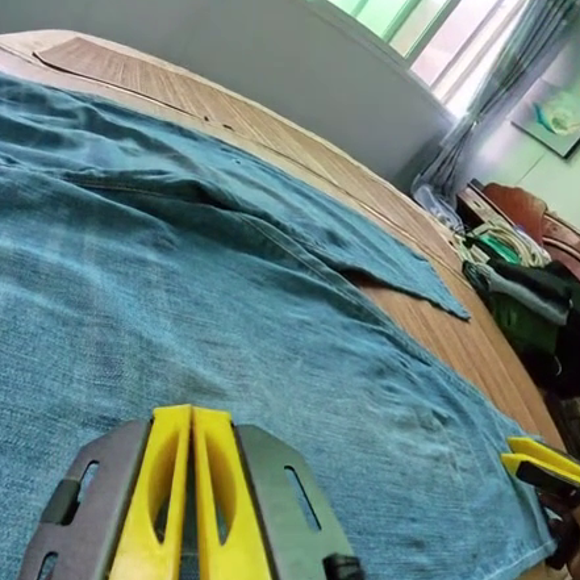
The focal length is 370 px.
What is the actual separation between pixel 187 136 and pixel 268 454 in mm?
534

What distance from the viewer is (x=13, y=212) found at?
19.3 centimetres

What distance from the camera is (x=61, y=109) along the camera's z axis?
1.166ft

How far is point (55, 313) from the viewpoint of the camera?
15.7 cm

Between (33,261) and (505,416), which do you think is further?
(505,416)

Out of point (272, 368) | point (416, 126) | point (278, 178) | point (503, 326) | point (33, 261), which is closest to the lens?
point (33, 261)

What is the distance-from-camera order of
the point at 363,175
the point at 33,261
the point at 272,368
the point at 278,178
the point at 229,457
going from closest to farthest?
1. the point at 229,457
2. the point at 33,261
3. the point at 272,368
4. the point at 278,178
5. the point at 363,175

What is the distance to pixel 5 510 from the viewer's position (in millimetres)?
79

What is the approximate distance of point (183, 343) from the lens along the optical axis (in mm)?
198

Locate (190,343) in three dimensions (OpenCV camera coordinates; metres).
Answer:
(-0.055, 0.029, 0.201)

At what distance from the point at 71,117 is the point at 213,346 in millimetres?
337

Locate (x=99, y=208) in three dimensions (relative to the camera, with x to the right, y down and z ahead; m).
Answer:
(-0.128, -0.065, 0.244)

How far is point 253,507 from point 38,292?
0.153m

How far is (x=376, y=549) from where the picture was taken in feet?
0.587

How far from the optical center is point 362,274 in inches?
19.70

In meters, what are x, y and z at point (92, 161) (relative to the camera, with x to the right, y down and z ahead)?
(-0.168, -0.130, 0.311)

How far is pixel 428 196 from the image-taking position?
218.0 centimetres

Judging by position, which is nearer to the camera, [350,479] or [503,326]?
[350,479]

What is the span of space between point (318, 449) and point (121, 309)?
0.450ft

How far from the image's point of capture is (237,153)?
591mm

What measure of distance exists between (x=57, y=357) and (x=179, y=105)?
680mm

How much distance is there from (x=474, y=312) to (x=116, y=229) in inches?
35.49

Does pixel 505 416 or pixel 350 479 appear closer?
pixel 350 479
